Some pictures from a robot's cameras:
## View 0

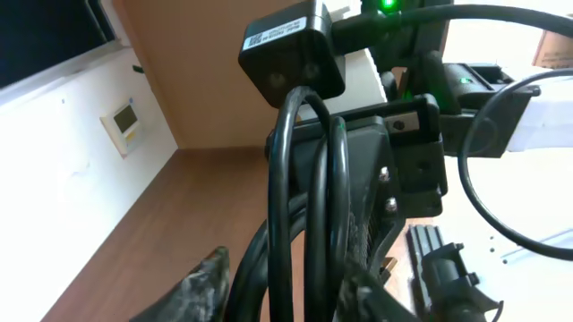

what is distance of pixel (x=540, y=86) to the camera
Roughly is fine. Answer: 214 mm
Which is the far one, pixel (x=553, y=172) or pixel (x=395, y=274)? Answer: pixel (x=553, y=172)
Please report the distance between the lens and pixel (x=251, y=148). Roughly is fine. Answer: 1004 mm
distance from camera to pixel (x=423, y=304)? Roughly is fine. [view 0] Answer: 502 mm
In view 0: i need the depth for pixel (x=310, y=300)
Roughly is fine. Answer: 80 mm
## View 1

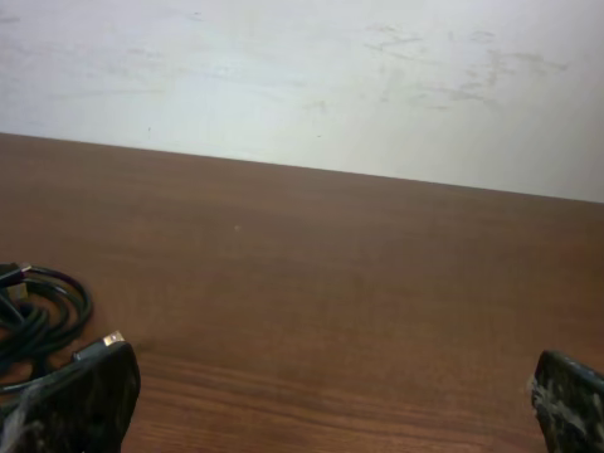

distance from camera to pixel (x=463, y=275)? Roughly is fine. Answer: 409 mm
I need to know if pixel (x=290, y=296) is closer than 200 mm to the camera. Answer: no
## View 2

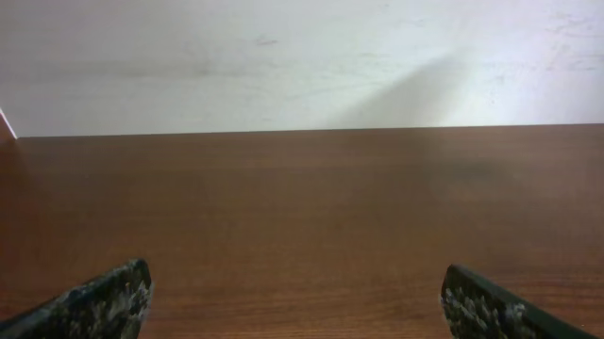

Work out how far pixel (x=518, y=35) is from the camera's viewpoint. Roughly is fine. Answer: 549 mm
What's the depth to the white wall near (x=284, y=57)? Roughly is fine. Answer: 558 mm
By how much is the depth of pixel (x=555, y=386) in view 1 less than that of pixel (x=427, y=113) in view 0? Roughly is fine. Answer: 74 mm
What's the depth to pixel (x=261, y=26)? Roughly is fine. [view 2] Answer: 533 mm
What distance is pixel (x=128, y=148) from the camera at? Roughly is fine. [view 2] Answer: 574 mm
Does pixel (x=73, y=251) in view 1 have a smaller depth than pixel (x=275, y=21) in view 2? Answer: yes
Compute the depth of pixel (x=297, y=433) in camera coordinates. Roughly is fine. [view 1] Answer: 262 mm
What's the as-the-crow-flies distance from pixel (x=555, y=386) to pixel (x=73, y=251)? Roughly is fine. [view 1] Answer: 445 mm
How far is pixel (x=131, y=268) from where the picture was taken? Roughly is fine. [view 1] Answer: 405 mm
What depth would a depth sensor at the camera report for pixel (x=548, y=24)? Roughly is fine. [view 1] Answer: 477 mm
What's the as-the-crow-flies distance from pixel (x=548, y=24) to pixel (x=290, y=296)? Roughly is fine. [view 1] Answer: 458 mm
